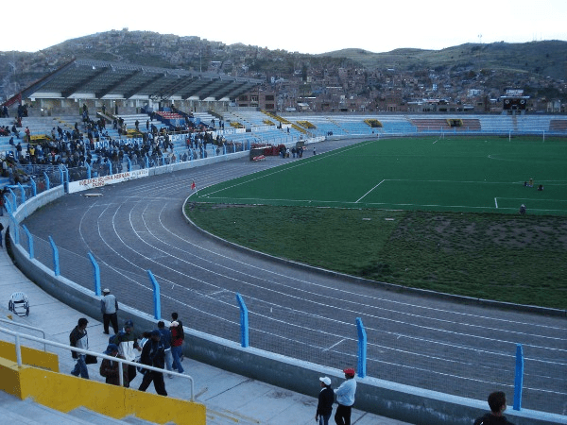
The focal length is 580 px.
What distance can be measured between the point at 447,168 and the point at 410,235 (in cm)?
2677

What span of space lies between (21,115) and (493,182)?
1441 inches

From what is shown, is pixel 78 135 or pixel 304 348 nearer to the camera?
pixel 304 348

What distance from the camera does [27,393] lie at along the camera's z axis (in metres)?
6.96

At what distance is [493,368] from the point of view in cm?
1067

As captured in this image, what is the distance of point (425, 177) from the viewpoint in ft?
138

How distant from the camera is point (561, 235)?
72.1 ft

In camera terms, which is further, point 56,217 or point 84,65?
point 84,65

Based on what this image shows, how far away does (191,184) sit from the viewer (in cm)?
4000

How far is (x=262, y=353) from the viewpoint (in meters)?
10.4

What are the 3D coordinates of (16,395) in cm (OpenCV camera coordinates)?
(-323, 221, 696)

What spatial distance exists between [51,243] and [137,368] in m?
6.68

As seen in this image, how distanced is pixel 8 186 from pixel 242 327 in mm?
21053

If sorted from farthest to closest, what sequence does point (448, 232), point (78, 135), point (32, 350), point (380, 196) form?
point (78, 135)
point (380, 196)
point (448, 232)
point (32, 350)

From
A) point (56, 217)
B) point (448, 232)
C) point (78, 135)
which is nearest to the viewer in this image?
point (448, 232)

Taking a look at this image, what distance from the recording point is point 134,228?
994 inches

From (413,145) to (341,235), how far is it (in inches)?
2105

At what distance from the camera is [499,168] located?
46906mm

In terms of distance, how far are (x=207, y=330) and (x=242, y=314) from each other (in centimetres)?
170

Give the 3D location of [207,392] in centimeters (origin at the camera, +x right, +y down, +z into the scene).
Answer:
(-132, 313, 999)

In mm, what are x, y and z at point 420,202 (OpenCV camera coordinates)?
(7289, -530, 30703)

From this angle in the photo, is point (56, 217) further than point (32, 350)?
Yes

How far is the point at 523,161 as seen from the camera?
170 feet
